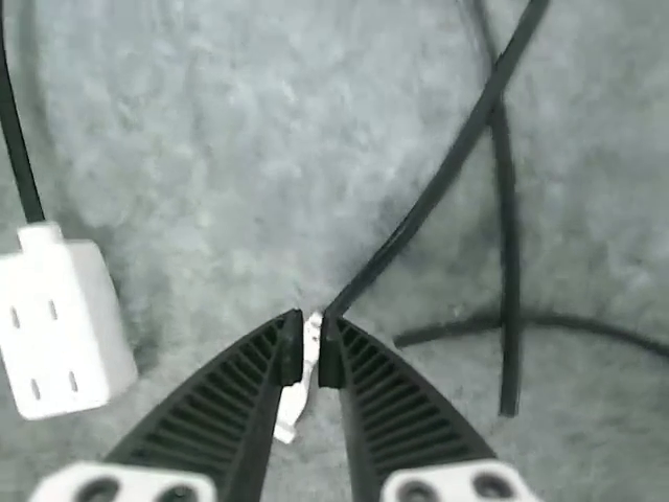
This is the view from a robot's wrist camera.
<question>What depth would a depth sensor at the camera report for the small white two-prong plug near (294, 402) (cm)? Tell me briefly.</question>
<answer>Estimated at 15.4 centimeters.</answer>
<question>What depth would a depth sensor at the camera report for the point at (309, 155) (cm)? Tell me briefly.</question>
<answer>Estimated at 15.1 centimeters.</answer>
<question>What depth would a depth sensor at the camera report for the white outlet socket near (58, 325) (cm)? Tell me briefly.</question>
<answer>Estimated at 13.6 centimeters.</answer>
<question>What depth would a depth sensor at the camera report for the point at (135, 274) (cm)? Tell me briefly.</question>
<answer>Estimated at 15.5 centimeters.</answer>
